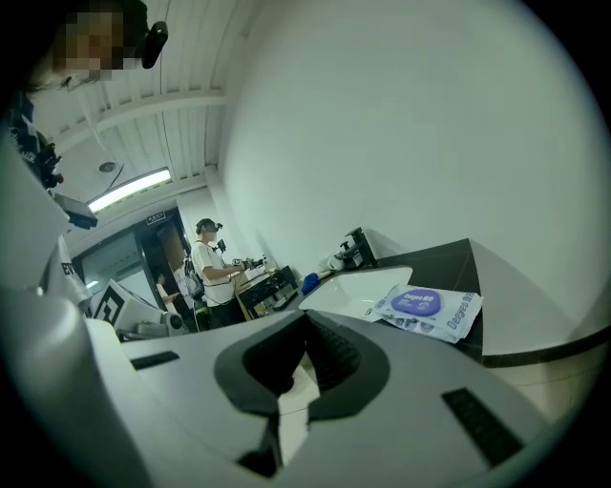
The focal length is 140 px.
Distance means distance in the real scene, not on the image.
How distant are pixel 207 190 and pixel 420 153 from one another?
9.927 ft

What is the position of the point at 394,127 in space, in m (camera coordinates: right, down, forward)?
(0.306, -0.401, 0.374)

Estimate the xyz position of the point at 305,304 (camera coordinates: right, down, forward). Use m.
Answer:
(-0.002, 0.292, 0.642)

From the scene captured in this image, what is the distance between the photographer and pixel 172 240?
217.0cm

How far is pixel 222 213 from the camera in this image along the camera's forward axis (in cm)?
216.9

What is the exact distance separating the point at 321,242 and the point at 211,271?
3.477 ft

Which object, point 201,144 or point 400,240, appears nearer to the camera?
point 400,240

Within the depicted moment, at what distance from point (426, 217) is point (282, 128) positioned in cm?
91.6

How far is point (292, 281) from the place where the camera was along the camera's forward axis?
1.27 metres

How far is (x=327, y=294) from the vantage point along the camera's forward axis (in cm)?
69.4

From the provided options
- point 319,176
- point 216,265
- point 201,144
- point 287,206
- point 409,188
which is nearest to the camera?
point 409,188

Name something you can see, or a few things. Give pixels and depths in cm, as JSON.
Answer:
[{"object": "pack", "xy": [427, 308], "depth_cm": 20.7}]

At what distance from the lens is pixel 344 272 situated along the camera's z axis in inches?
28.95

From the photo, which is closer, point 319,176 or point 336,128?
point 336,128

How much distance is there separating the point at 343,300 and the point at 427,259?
0.43 metres

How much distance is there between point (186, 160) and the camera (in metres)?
1.72

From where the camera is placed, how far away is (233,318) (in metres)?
1.26

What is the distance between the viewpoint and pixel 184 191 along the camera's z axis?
2.03 m
